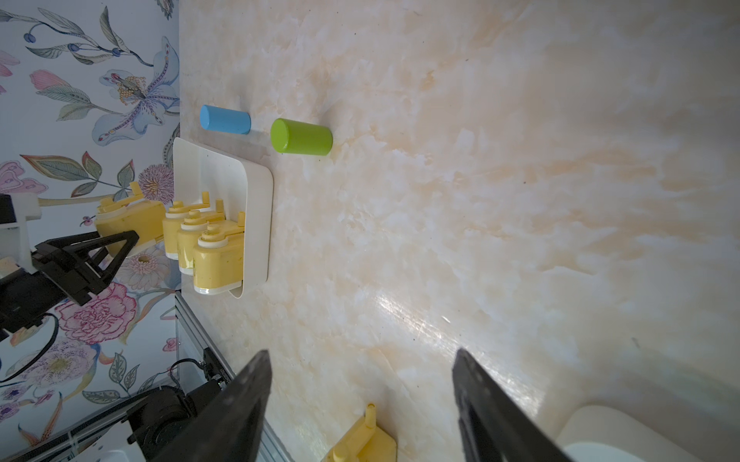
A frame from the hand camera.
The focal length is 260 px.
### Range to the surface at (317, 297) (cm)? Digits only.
32.2

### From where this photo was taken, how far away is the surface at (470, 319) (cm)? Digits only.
20.5

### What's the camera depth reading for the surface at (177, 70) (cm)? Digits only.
55.2

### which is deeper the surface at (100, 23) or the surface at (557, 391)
surface at (100, 23)

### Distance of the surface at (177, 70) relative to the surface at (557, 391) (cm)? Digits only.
76.6

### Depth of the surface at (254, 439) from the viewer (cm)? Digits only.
8.4

